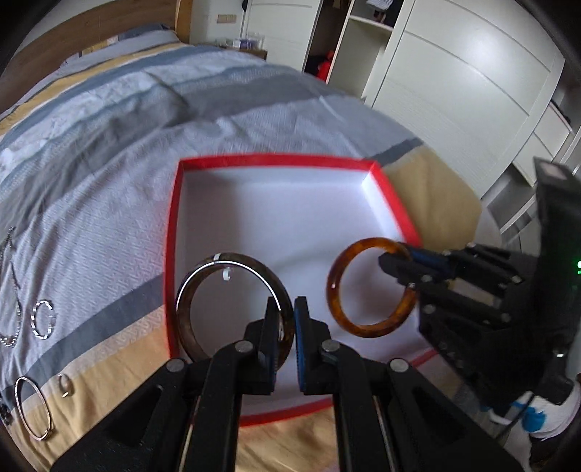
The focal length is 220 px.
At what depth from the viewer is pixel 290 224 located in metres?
0.206

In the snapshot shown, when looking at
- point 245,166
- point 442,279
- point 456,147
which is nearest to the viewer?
point 442,279

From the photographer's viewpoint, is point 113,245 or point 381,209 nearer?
point 113,245

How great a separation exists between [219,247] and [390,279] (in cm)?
15.8

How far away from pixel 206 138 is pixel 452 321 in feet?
0.976

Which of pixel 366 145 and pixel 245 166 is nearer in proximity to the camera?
pixel 245 166

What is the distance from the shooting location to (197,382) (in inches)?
2.42

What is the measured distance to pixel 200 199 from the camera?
0.195 metres

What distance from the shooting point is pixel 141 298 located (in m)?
0.143

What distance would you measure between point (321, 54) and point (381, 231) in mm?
1548

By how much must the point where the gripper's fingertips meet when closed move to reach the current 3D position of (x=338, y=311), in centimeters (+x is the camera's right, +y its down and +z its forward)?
(3.4, 0.9, 1.0)

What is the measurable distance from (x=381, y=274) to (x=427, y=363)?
9.9 centimetres

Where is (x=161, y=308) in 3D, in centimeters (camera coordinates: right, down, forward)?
(-9.5, 4.8, 14.5)

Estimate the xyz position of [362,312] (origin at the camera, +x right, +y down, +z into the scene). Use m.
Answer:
(0.063, 0.056, 0.174)

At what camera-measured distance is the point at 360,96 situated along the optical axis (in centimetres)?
139.5

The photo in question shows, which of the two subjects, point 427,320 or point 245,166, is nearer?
point 427,320

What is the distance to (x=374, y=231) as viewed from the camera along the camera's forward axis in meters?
0.220

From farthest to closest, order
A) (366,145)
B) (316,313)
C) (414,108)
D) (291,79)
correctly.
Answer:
1. (414,108)
2. (291,79)
3. (366,145)
4. (316,313)

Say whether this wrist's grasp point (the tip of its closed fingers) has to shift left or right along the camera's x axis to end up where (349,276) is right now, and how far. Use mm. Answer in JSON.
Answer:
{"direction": "right", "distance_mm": 54}

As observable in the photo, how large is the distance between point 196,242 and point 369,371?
0.523ft

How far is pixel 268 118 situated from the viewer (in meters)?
0.294

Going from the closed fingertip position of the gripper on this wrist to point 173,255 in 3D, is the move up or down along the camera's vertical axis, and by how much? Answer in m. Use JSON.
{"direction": "up", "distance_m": 0.027}

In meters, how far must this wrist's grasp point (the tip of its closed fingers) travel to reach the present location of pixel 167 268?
0.081

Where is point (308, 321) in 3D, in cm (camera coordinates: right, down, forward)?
(0.9, 3.3, 9.3)

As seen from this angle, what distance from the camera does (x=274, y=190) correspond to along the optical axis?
0.719 feet

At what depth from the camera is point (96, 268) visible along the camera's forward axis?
0.143 metres

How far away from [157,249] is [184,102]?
0.957 feet
